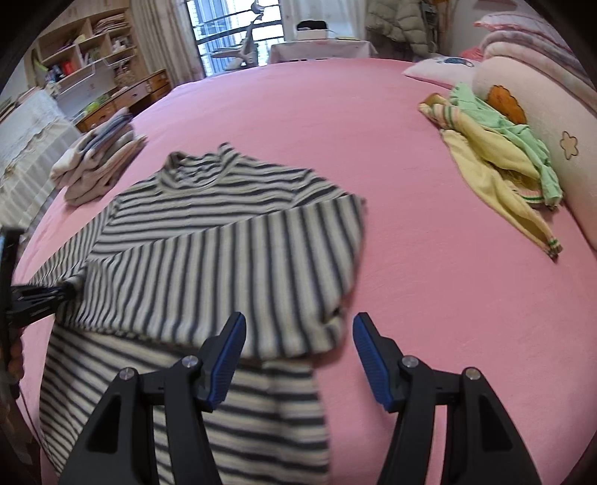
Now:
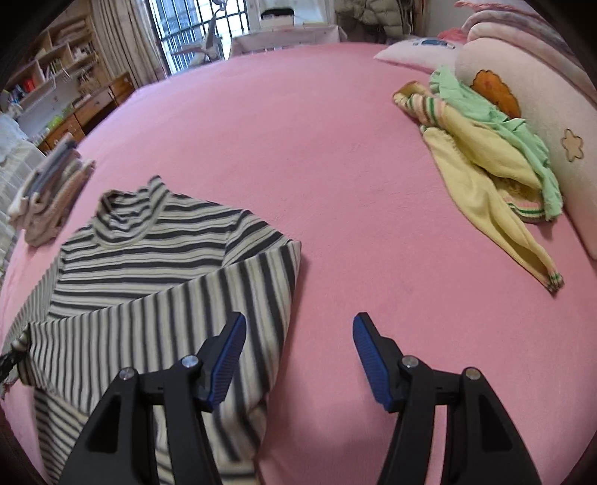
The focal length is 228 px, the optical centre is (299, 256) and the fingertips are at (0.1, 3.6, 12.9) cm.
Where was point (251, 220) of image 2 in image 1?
[316, 174]
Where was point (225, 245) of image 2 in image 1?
[293, 190]
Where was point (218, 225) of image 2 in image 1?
[286, 178]
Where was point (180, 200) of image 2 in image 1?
[249, 161]
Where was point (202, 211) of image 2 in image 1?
[270, 169]
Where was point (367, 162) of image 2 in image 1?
[399, 150]
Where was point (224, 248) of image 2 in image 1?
[293, 192]
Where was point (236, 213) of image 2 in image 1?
[302, 170]
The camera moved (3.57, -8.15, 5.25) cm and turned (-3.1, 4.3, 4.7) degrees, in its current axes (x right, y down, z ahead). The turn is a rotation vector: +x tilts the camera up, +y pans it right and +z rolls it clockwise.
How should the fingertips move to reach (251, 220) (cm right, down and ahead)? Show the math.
Match in image 1: (316, 174)
Lens distortion: small
With the camera's turn undone = (316, 174) rotated by (3.1, -4.3, -4.7) degrees = (292, 159)
Disparity in y = 159 − 220 = -61 px
Pixels from centre = 159 − 256 = -97 px
Depth = (focal length × move down − pixels from centre × move ahead) ÷ disparity = (228 × (-8.15) − (-97) × 5.25) ÷ (-61) = (-1858.2 − (-509.25)) ÷ (-61) = -1348.95 ÷ (-61) = 22.1 cm
Right of the camera ≈ -4.8 cm
Down from the camera ≈ -3.6 cm
Offset = (right, down, depth) − fingertips = (-4.8, -3.6, 22.1) − (0.1, 3.6, 12.9) = (-4.9, -7.2, 9.2) cm
Between the fingers? no
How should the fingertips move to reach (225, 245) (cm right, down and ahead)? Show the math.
Match in image 1: (293, 190)
Lens distortion: small
With the camera's turn undone = (293, 190) rotated by (3.1, -4.3, -4.7) degrees = (270, 177)
Disparity in y = 177 − 245 = -68 px
Pixels from centre = 177 − 256 = -79 px
Depth = (focal length × move down − pixels from centre × move ahead) ÷ disparity = (228 × (-8.15) − (-79) × 5.25) ÷ (-68) = (-1858.2 − (-414.75)) ÷ (-68) = -1443.45 ÷ (-68) = 21.2 cm
Right of the camera ≈ -7.2 cm
Down from the camera ≈ -1.0 cm
Offset = (right, down, depth) − fingertips = (-7.2, -1.0, 21.2) − (0.1, 3.6, 12.9) = (-7.3, -4.6, 8.3) cm
Between the fingers? no
